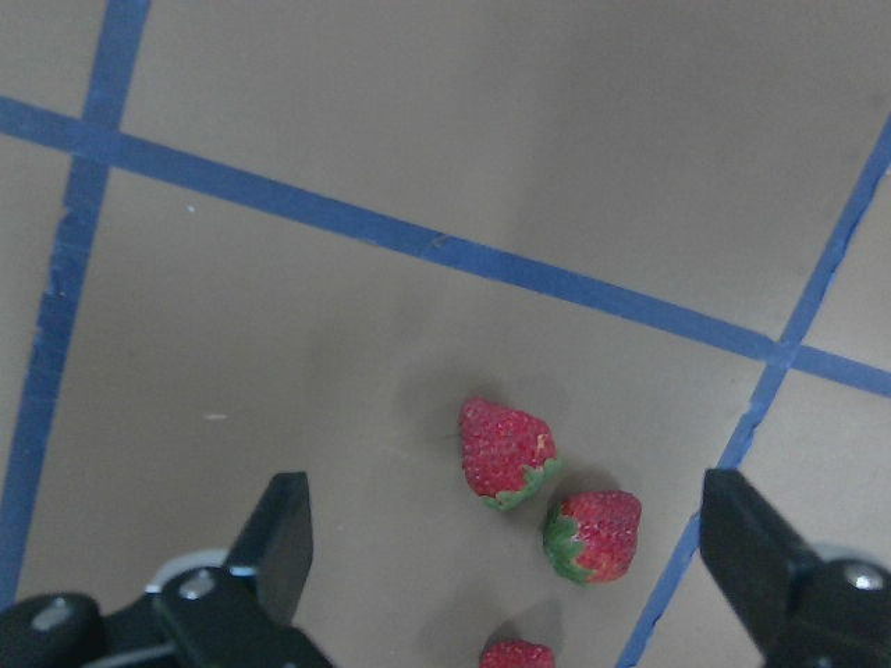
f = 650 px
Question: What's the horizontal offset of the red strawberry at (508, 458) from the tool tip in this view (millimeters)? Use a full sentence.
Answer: The TCP must translate sideways to align with the red strawberry at (508, 458), by 4 millimetres to the right.

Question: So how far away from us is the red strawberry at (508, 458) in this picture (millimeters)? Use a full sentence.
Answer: The camera's distance to the red strawberry at (508, 458) comes out to 202 millimetres.

